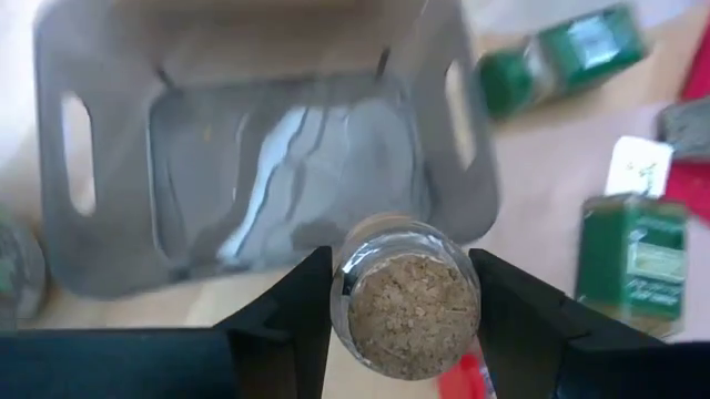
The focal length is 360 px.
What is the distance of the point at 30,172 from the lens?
22.2 cm

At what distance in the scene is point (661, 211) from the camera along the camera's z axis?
22.0 centimetres

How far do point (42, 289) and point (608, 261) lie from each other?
34.4cm

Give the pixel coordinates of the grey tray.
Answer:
[77,239]

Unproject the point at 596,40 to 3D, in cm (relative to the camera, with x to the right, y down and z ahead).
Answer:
(15.6, -10.7, 23.3)

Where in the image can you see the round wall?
[346, 299]

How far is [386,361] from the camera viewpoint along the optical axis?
0.272 feet

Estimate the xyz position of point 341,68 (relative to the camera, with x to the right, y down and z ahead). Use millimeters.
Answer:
(-12, -95, 253)

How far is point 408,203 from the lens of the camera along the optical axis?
24.5cm

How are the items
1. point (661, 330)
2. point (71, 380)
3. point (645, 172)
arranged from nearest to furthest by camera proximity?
1. point (71, 380)
2. point (661, 330)
3. point (645, 172)

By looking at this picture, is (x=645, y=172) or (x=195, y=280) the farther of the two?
(x=645, y=172)

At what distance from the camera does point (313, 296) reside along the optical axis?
0.247 ft

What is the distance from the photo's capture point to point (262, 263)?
0.230 metres

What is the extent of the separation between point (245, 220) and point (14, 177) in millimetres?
143

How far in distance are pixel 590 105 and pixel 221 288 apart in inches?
11.72

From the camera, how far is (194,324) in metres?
0.220

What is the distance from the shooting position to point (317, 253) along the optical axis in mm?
101

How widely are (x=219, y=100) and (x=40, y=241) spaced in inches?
5.45
